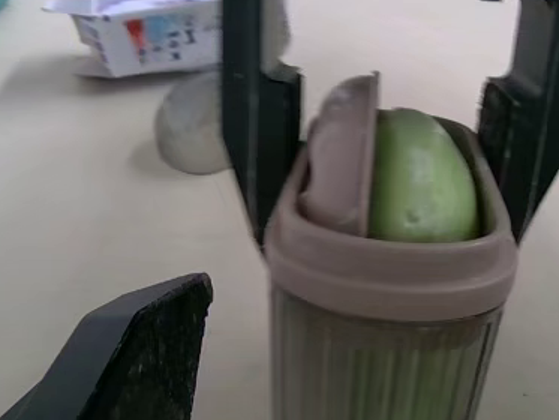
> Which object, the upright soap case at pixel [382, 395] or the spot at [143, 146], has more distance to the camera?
spot at [143, 146]
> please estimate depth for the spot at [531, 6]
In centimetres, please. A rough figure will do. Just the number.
11
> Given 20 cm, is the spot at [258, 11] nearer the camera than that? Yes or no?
yes
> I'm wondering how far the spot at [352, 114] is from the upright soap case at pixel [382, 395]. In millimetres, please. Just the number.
49
